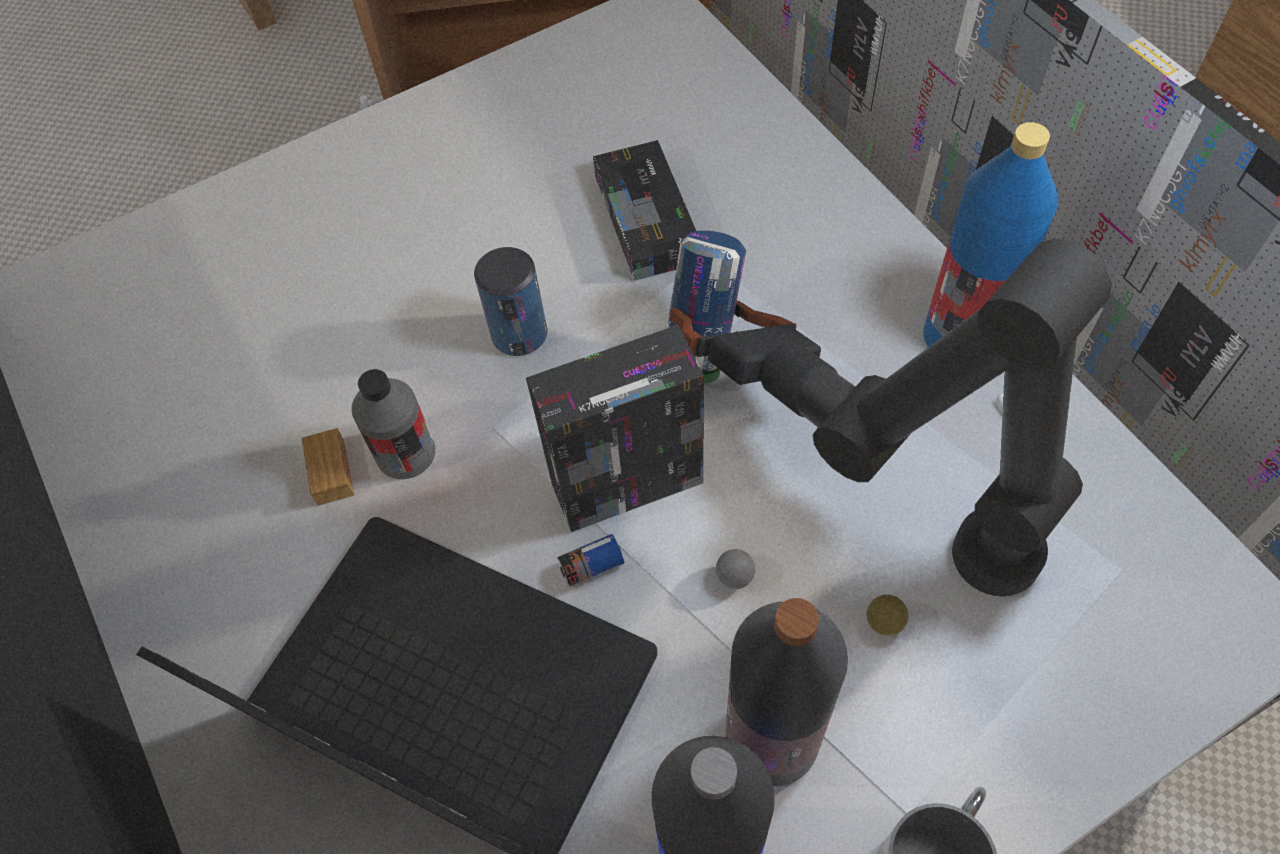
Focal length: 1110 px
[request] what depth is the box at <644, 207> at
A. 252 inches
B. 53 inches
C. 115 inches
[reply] B.
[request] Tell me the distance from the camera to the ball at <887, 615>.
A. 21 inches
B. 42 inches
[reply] B.
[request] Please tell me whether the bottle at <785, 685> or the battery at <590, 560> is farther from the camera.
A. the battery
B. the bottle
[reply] A.
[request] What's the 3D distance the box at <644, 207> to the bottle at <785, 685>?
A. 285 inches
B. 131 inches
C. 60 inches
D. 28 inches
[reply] D.
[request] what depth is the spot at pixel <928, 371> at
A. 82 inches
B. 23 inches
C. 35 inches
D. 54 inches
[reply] C.
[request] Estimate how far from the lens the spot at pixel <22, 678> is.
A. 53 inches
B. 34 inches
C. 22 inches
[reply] B.
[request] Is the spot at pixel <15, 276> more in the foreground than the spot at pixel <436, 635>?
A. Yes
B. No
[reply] B.
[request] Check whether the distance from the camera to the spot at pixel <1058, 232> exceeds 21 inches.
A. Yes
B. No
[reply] A.
